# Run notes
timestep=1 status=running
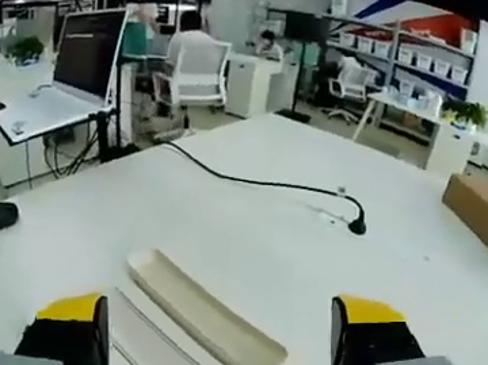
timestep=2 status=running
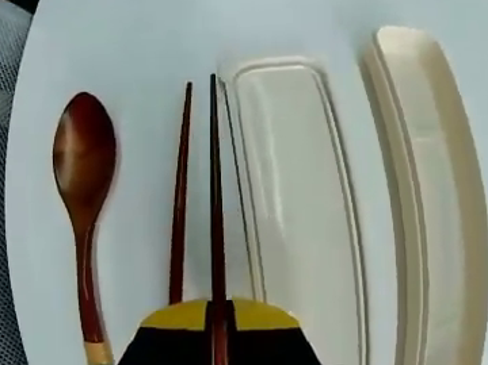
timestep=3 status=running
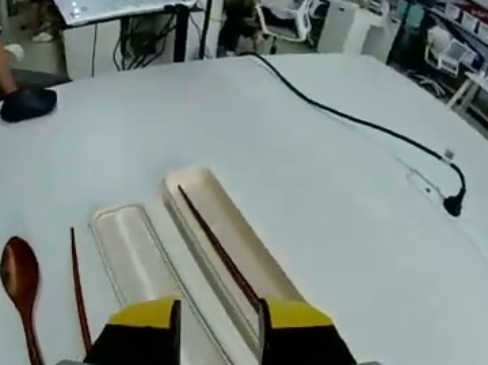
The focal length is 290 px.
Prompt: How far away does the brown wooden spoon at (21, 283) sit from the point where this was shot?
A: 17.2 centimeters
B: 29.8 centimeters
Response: A

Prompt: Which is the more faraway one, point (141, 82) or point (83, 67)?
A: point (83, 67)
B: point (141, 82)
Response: A

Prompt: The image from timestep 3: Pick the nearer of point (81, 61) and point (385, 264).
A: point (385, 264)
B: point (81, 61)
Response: A

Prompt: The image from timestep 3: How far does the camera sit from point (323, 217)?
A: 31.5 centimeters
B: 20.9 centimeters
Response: A

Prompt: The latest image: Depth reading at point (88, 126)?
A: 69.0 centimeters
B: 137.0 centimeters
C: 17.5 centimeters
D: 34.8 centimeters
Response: D

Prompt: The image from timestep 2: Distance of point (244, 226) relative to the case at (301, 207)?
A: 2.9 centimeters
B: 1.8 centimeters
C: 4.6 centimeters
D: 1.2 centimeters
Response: A

